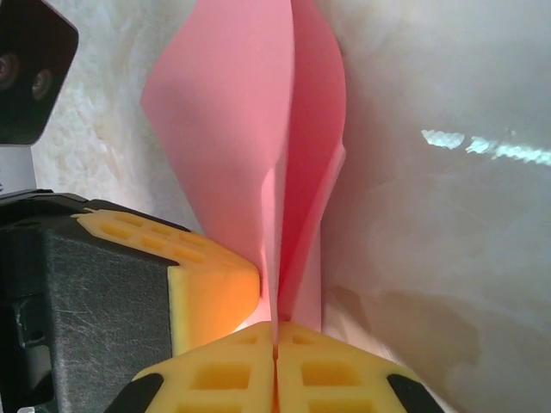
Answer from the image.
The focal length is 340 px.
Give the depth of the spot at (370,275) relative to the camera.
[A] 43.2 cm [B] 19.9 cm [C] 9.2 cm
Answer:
C
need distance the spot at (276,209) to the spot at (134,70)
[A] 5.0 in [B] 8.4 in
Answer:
A
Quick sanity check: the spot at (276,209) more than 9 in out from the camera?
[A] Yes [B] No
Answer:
B
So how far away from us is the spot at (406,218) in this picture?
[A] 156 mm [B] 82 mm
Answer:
B
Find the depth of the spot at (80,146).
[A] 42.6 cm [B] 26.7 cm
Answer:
B
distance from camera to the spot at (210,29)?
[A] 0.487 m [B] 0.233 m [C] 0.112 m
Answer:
C
